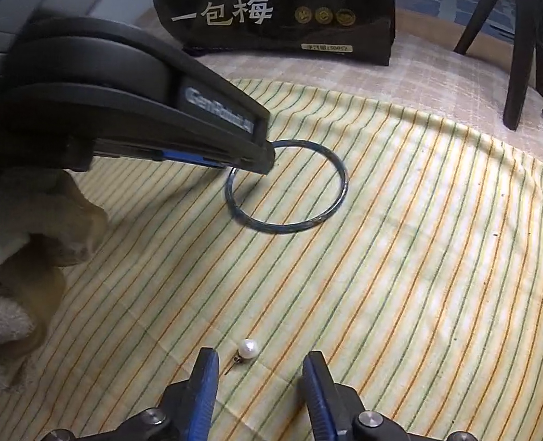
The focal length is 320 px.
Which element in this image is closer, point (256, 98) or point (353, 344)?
point (353, 344)

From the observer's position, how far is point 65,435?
0.180 ft

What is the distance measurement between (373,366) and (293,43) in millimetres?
278

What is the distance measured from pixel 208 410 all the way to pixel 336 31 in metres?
0.292

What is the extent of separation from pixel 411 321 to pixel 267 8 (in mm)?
284

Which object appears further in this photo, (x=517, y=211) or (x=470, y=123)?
(x=470, y=123)

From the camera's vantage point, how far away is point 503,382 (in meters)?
0.104

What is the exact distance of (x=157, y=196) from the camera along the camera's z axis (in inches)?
7.78

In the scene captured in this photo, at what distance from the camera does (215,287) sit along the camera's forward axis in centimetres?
15.5

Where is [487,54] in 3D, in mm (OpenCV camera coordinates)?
(248, -205, 273)

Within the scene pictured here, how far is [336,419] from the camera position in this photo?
71 mm

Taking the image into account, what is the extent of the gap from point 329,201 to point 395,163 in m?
0.051

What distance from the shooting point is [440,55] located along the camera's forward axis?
269 millimetres

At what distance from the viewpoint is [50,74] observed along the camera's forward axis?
1.69 inches

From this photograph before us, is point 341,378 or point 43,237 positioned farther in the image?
point 341,378

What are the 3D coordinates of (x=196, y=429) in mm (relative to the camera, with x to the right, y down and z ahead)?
(-19, 53, 68)

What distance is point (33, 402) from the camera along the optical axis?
0.424 feet

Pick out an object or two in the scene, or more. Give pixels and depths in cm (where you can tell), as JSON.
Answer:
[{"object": "bangle", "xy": [334, 206]}, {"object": "pearl stud earring", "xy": [246, 350], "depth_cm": 12.9}]
